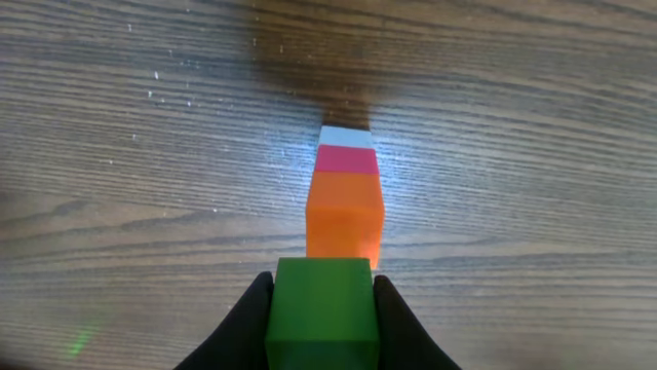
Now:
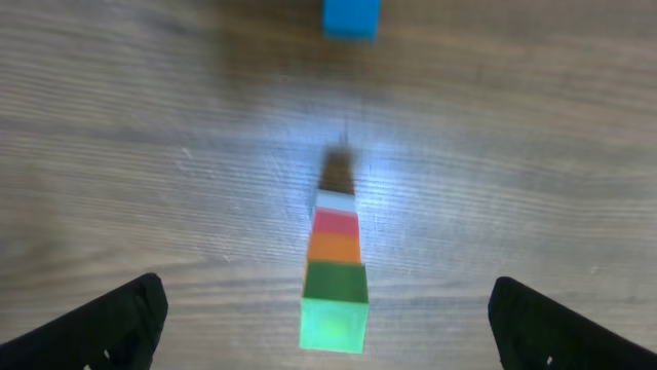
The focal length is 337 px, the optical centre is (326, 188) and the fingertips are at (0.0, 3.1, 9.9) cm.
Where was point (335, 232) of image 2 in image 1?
[344, 170]
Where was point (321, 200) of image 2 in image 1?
[327, 135]
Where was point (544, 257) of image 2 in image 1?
[602, 209]
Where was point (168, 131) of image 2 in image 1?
[132, 48]
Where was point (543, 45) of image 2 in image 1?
out of view
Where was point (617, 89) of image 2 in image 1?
out of view
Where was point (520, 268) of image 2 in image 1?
[570, 223]
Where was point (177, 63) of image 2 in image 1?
out of view
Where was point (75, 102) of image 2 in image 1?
[12, 9]
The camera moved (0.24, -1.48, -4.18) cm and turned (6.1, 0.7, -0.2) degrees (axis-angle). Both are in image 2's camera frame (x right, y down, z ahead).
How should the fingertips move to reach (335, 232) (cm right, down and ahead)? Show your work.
Same point in image 1: (344, 170)
Lens distortion: small
Corrected for the turn = (344, 170) rotated by (-6.1, -0.7, 0.2) degrees = (340, 206)
Shift in y = 206 − 232 = -26 px
Pixels from centre = 206 − 188 = 18 px
Depth = (focal length × move down − pixels from centre × move ahead) ÷ shift = (337 × (-1.48) − 18 × (-4.18)) ÷ (-26) = (-498.76 − (-75.24)) ÷ (-26) = -423.52 ÷ (-26) = 16.3 cm
Right of the camera = (x − centre x) × depth ÷ focal length = (335 − 326) × 16.3 ÷ 337 = 0.4 cm
Down from the camera = (y − centre y) × depth ÷ focal length = (232 − 188) × 16.3 ÷ 337 = 2.1 cm
Offset = (right, down, depth) − fingertips = (0.4, 2.1, 16.3) − (0.0, 3.1, 9.9) = (0.4, -1.0, 6.4) cm
Between the fingers? no
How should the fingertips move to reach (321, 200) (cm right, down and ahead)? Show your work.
Same point in image 1: (327, 135)
Lens distortion: small
Corrected for the turn = (327, 135) rotated by (-6.1, -0.7, 0.2) degrees = (323, 171)
Shift in y = 171 − 200 = -29 px
Pixels from centre = 171 − 188 = -17 px
Depth = (focal length × move down − pixels from centre × move ahead) ÷ shift = (337 × (-1.48) − (-17) × (-4.18)) ÷ (-29) = (-498.76 − 71.06) ÷ (-29) = -569.82 ÷ (-29) = 19.6 cm
Right of the camera = (x − centre x) × depth ÷ focal length = (321 − 326) × 19.6 ÷ 337 = -0.3 cm
Down from the camera = (y − centre y) × depth ÷ focal length = (200 − 188) × 19.6 ÷ 337 = 0.7 cm
Offset = (right, down, depth) − fingertips = (-0.3, 0.7, 19.6) − (0.0, 3.1, 9.9) = (-0.3, -2.4, 9.7) cm
Between the fingers? no
